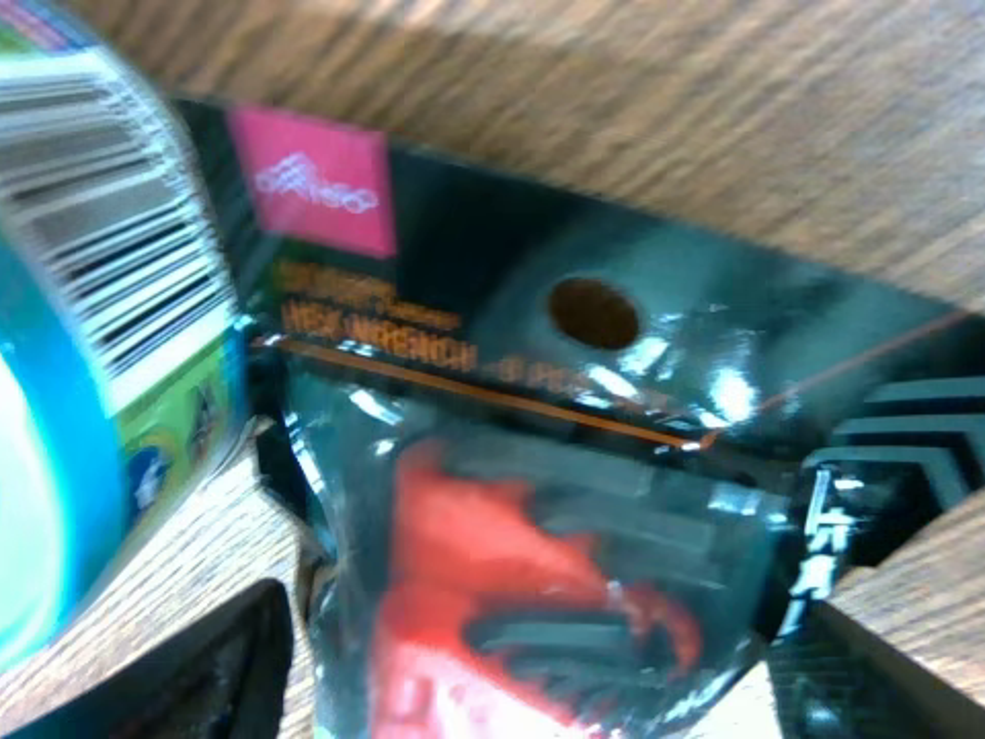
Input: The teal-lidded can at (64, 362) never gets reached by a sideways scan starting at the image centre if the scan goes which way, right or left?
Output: right
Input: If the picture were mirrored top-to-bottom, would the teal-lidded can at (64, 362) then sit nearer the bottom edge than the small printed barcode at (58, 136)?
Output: no
